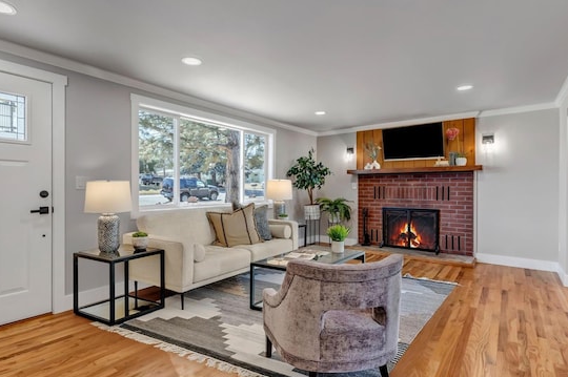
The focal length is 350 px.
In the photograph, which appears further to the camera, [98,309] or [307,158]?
[307,158]

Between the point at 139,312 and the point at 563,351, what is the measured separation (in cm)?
326

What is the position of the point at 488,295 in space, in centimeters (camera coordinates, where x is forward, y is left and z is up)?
(382, -215, -113)

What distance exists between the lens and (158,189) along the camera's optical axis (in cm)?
412

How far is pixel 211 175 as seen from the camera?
491cm

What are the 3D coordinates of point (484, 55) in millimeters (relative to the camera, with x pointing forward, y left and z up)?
(3097, -1705, 1142)

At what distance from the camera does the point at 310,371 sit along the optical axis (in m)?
1.83

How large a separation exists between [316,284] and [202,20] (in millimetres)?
1887

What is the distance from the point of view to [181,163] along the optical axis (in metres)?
4.41

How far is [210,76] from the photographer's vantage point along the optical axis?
3538mm

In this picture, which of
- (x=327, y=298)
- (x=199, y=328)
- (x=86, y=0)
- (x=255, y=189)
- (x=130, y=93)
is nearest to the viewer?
(x=327, y=298)

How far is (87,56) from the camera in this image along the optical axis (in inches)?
118

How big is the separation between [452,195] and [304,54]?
385cm

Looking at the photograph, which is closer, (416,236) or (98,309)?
(98,309)

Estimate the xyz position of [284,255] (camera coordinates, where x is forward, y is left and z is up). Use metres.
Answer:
(3.55, 0.00, -0.68)

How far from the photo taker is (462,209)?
5592mm

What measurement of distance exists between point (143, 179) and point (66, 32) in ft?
5.81

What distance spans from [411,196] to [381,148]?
3.26 ft

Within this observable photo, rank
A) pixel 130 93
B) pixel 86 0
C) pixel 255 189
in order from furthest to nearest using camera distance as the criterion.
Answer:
pixel 255 189 > pixel 130 93 > pixel 86 0

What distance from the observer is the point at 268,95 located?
4291 mm

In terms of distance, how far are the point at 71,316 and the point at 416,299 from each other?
3275mm

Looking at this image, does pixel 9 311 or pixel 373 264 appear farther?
pixel 9 311

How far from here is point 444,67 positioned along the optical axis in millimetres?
3411
